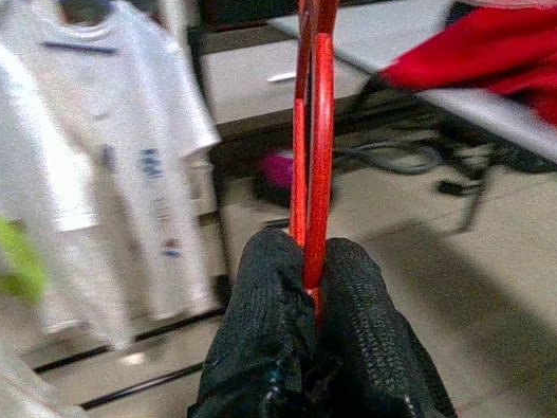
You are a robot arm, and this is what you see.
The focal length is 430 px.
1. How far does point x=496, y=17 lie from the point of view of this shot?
44.5 centimetres
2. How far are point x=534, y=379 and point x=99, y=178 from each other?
95.8 centimetres
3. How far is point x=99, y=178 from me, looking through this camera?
67.7 centimetres
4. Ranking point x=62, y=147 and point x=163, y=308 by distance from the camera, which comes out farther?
point x=163, y=308
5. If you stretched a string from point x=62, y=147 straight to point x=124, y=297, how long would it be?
33.6 centimetres
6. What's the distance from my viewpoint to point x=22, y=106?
53.3 centimetres
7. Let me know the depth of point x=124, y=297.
78.8 centimetres
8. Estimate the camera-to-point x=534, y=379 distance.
92.2 centimetres
